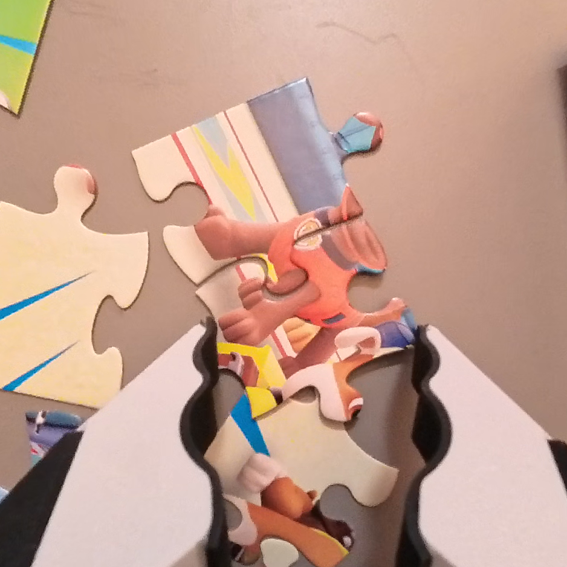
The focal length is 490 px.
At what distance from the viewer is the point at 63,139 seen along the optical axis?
0.162 meters

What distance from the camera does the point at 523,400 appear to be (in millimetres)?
156

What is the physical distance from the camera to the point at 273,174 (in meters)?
0.161

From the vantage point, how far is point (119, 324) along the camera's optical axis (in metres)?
0.159

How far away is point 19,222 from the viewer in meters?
0.160

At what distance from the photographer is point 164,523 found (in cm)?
7.0

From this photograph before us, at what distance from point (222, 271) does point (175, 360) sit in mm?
52

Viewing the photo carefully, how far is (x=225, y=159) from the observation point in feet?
0.530

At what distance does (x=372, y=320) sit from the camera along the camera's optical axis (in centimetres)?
15.8

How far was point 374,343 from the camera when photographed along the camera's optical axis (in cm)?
15.7

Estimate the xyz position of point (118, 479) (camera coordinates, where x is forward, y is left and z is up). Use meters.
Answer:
(0.079, 0.027, -0.033)

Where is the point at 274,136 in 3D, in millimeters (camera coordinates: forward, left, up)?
(162, 2, 43)

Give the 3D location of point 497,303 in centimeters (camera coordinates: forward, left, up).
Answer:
(15.8, -7.2, -0.7)
